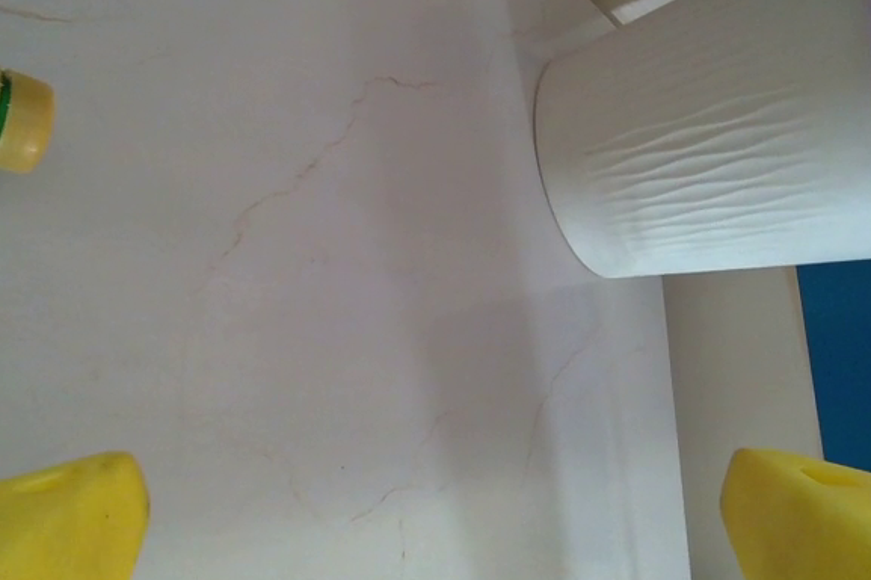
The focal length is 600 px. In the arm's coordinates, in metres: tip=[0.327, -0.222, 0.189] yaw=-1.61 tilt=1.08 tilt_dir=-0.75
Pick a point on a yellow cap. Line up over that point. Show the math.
Yellow cap: at (24, 139)
Going straight down, the gripper lands at: (41, 458)
Offset right in the image ≈ -0.032 m
Offset up in the image ≈ 0.092 m
Image right, in the arm's axes = (cos(yaw), sin(yaw)) = (cos(-1.61), sin(-1.61)) = (-0.039, -0.999)
Image up, in the arm's axes = (-sin(yaw), cos(yaw)) = (0.999, -0.039)
Move = offset right · image right + offset up · image up = -0.032 · (-0.039, -0.999) + 0.092 · (0.999, -0.039) = (0.093, 0.028) m
Target = tip + move = (0.327, -0.222) + (0.093, 0.028) = (0.420, -0.194) m
Length of the move = √(0.093² + 0.028²) = 0.097 m
Lined up to begin with (within 0.02 m)? 0.097 ≥ 0.02, so no
